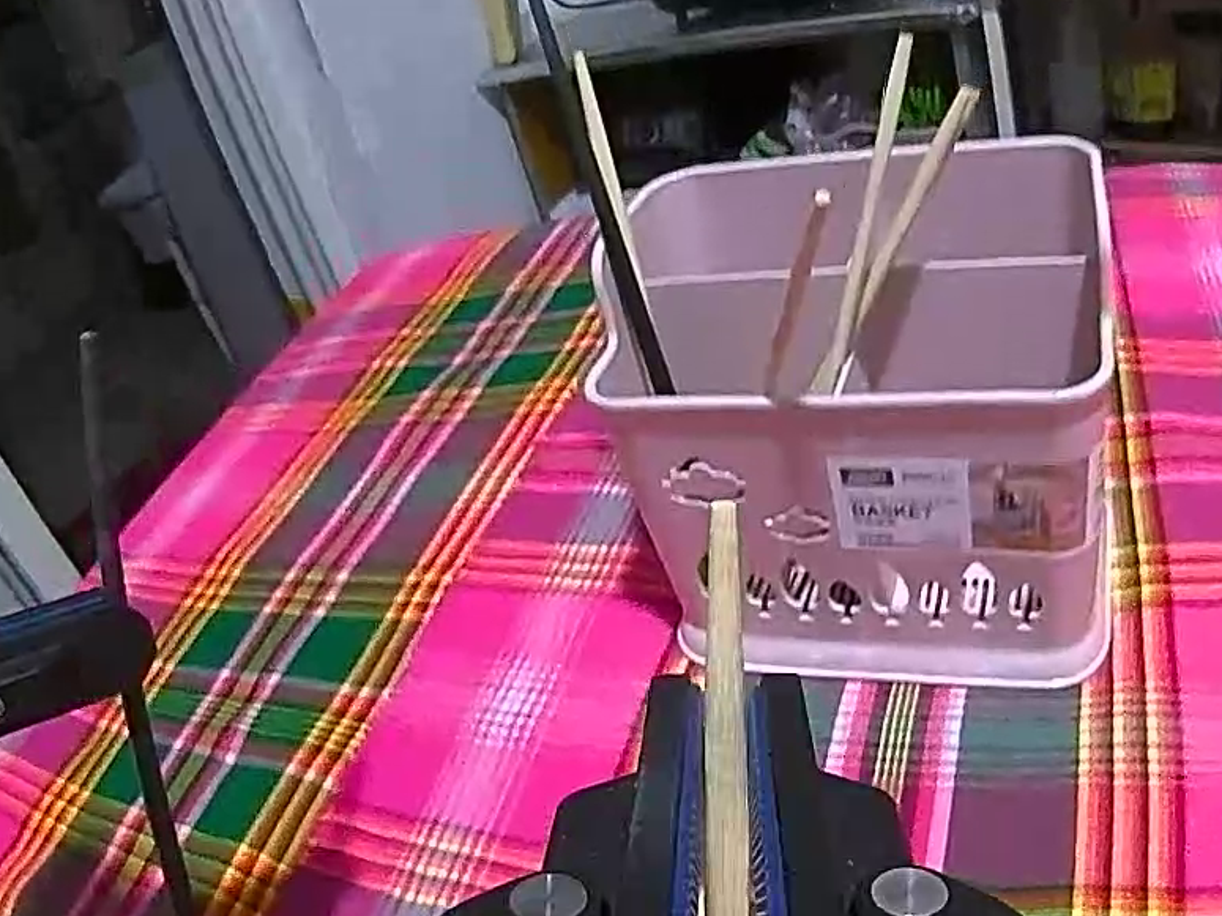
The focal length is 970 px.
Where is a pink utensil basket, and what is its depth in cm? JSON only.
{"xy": [926, 525], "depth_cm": 26.5}
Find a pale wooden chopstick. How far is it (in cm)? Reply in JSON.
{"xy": [847, 320], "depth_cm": 26.2}
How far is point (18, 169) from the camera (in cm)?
231.5
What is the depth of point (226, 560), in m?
0.456
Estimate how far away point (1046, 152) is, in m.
0.276
